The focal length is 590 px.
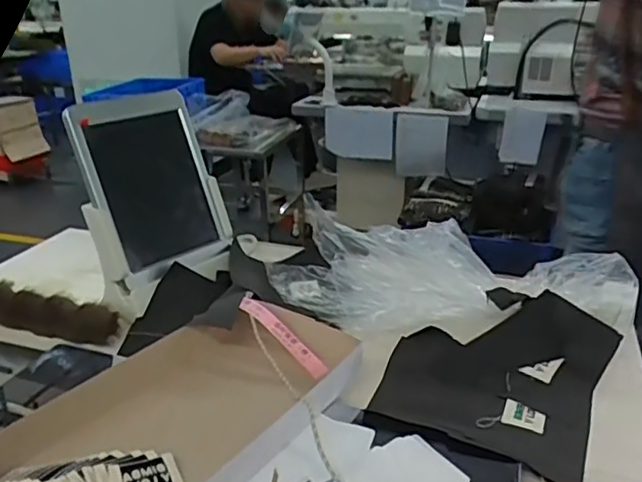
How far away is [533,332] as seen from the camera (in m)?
0.60

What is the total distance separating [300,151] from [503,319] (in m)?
2.26

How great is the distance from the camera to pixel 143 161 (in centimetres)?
66.1

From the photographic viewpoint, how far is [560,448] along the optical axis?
19.12 inches

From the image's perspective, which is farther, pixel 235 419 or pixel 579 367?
pixel 579 367

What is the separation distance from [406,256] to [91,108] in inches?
14.44

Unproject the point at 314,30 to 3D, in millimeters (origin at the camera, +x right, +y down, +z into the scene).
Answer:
(-23, -757, 2121)

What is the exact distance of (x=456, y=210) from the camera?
7.727 ft

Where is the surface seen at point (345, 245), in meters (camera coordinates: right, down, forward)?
(0.030, 0.006, 0.703)

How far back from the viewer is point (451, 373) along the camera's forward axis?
0.57 m

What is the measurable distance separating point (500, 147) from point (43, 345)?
2129 millimetres

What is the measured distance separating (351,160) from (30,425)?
208.3 cm

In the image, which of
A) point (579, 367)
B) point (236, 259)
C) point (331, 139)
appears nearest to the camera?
point (579, 367)

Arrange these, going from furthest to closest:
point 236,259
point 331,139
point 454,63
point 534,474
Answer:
point 331,139 → point 454,63 → point 236,259 → point 534,474

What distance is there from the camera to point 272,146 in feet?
9.03

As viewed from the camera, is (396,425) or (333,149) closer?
(396,425)

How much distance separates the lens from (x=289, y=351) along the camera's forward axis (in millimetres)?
560

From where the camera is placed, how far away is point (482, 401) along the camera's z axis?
542mm

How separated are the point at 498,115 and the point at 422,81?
1.218 feet

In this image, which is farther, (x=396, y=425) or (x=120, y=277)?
(x=120, y=277)

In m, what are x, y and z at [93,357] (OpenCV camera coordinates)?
(-0.226, 0.115, 0.584)

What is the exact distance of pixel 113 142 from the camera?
25.07 inches

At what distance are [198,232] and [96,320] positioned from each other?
0.511 feet
